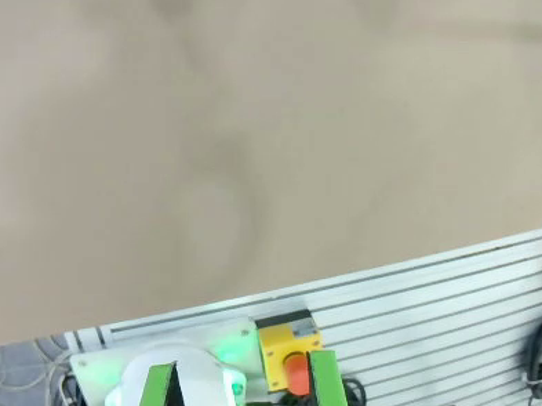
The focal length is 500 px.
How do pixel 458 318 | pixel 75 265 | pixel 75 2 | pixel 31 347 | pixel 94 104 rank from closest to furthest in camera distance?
pixel 75 2 → pixel 94 104 → pixel 75 265 → pixel 458 318 → pixel 31 347

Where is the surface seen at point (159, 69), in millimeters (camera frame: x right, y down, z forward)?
(-85, -104, 372)

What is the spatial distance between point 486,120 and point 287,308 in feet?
1.100

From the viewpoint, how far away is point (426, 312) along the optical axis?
2.225 feet

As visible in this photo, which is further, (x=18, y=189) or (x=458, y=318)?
(x=458, y=318)

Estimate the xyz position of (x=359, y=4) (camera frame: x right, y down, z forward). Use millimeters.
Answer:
(73, -162, 386)

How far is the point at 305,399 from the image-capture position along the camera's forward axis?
662 millimetres

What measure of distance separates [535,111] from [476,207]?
0.117m

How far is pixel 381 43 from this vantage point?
15.75 inches

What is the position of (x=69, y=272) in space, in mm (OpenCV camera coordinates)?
(-175, 59, 409)

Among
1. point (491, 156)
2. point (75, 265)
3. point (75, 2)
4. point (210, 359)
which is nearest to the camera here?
point (75, 2)

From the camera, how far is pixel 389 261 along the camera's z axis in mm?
470

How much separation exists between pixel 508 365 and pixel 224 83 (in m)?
0.681

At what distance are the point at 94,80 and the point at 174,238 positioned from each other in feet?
0.483

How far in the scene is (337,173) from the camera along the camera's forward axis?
1.408ft

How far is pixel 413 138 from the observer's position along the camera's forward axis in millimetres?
433

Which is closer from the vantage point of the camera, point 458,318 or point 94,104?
point 94,104

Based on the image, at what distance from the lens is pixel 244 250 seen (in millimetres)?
436

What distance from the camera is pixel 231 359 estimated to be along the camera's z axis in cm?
62.8

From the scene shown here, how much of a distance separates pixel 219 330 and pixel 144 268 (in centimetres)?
21.8

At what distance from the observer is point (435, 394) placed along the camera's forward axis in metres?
0.739

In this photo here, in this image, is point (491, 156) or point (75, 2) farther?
point (491, 156)

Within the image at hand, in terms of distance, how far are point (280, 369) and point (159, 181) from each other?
301mm
